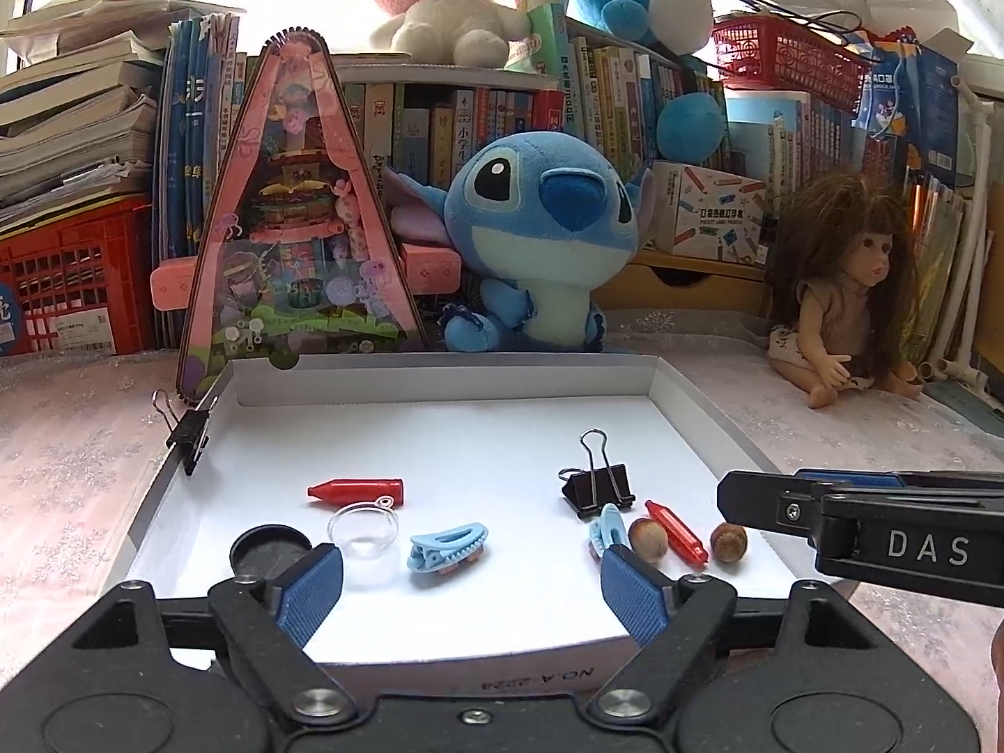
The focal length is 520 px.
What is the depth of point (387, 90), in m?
0.380
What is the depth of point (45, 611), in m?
0.157
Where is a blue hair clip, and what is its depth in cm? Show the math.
Pixel: (448, 547)
Endpoints: (408, 558), (485, 541)
Apparent size = sqrt((485 - 408)**2 + (558 - 541)**2) = 79 px
True size ~ 3.4 cm
Distance from the camera = focal length * true size / apparent size = 520 * 3.4 / 79 = 22.4 cm
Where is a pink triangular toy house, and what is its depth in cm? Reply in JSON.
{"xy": [298, 252], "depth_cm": 31.8}
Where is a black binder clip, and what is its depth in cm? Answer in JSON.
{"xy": [598, 485], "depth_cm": 25.6}
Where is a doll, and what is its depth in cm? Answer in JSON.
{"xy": [842, 294], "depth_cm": 42.2}
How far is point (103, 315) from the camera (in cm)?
35.6
